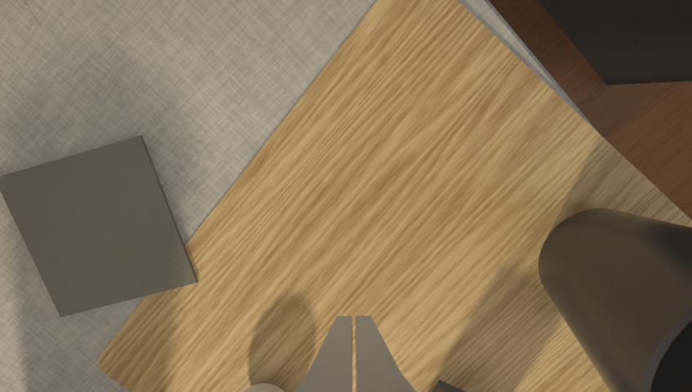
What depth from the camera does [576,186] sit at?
20.0 centimetres

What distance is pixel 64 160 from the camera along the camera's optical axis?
20.3 centimetres

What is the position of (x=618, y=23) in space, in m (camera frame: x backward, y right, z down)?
(-0.744, 0.493, -0.311)

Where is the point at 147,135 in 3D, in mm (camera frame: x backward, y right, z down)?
(-202, -97, -30)

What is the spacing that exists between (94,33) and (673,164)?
1.195m

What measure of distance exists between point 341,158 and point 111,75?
0.116 m

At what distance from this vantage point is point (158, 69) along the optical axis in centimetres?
19.4

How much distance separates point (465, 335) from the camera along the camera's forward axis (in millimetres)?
220

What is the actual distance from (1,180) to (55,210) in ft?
0.096

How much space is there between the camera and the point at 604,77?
0.927 metres

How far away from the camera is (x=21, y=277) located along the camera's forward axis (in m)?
0.222

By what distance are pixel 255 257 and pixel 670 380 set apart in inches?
7.41

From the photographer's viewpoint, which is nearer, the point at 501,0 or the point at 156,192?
the point at 156,192

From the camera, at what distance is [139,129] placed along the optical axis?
0.201 metres

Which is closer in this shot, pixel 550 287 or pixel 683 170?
pixel 550 287

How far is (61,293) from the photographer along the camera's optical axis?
8.64 inches

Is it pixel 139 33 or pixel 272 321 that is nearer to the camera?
pixel 139 33
